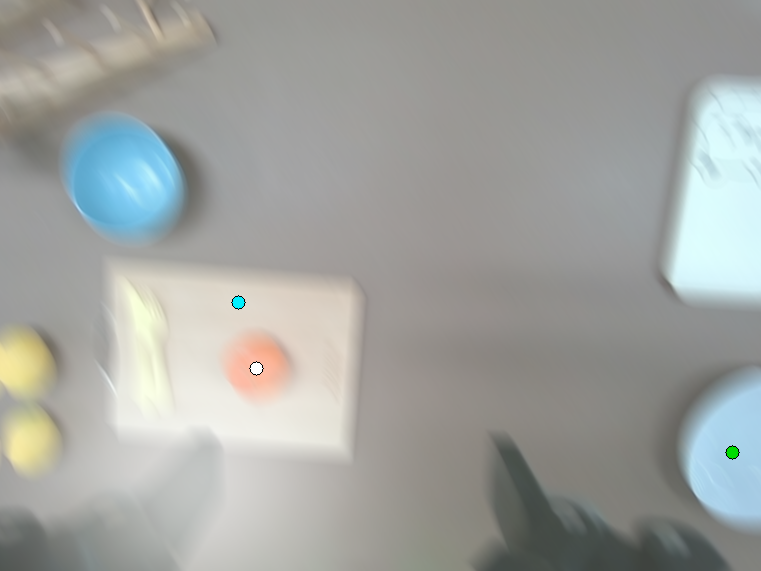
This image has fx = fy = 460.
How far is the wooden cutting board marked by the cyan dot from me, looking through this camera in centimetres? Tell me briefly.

It's about 60.4 cm away.

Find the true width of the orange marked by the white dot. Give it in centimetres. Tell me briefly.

Around 7.7 cm, I'd say.

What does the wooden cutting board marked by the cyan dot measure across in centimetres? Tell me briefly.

About 32.3 cm across.

